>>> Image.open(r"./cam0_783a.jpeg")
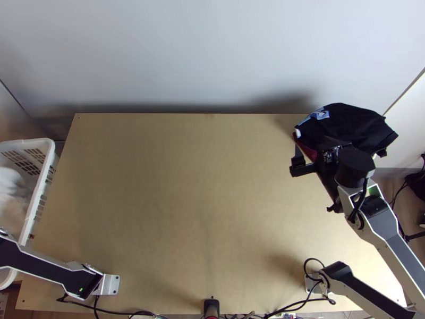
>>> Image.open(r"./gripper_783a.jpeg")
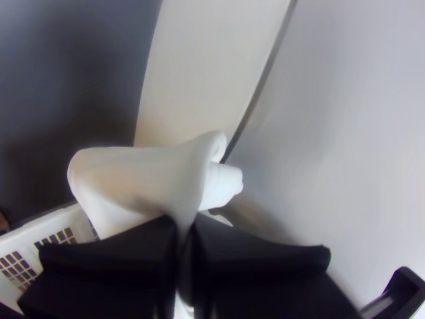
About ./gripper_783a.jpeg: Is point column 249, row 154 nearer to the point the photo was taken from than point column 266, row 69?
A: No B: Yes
A: No
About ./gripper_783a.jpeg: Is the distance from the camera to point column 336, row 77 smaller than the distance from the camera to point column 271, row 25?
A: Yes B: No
A: Yes
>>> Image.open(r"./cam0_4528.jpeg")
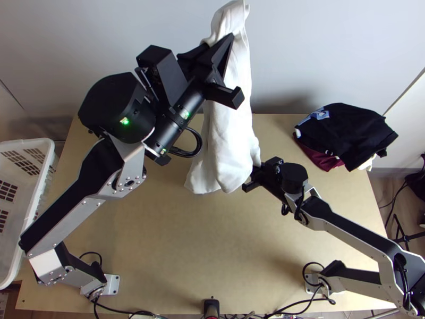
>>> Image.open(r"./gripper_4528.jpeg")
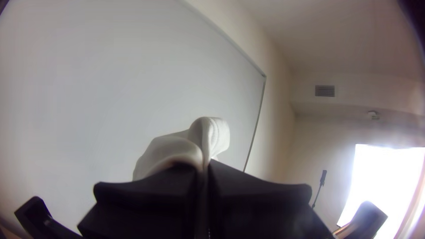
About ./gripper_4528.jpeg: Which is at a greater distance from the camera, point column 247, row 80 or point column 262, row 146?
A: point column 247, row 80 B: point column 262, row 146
B: point column 262, row 146
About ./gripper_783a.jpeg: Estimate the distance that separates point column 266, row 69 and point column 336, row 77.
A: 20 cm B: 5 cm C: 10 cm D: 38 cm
A: 20 cm
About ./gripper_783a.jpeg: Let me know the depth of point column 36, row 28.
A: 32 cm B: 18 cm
A: 32 cm
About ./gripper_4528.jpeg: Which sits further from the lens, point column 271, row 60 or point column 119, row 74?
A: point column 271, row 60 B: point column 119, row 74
A: point column 271, row 60
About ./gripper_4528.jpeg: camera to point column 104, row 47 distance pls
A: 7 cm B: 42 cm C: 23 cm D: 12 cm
B: 42 cm
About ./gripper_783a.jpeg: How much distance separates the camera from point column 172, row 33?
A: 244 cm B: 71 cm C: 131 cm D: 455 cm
B: 71 cm
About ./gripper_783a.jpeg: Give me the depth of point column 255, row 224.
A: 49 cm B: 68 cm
B: 68 cm
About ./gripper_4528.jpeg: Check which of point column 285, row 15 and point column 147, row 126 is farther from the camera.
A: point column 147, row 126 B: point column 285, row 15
B: point column 285, row 15
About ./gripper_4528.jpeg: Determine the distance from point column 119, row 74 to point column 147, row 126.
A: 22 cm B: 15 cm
A: 22 cm
